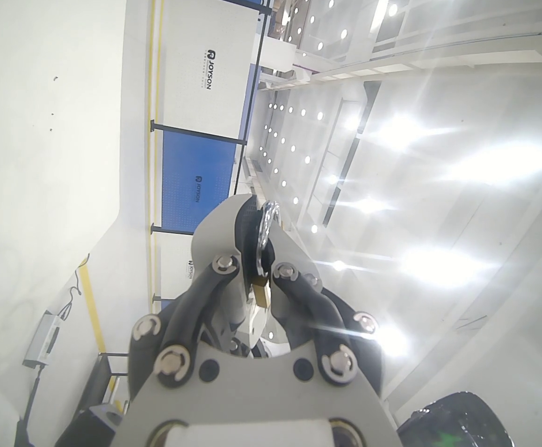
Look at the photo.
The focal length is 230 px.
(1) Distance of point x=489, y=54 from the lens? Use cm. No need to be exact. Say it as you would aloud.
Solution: two hundred ninety-eight centimetres
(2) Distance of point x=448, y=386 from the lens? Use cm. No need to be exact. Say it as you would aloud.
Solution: three hundred thirty-three centimetres
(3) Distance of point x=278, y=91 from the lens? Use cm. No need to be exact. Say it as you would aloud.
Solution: eight hundred sixty-nine centimetres
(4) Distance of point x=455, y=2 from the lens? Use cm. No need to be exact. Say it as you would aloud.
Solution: three hundred thirty-three centimetres
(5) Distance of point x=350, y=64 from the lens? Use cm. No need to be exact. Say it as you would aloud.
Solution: five hundred fifty-four centimetres
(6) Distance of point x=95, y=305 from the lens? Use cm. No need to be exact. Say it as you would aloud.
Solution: one hundred seventy-four centimetres
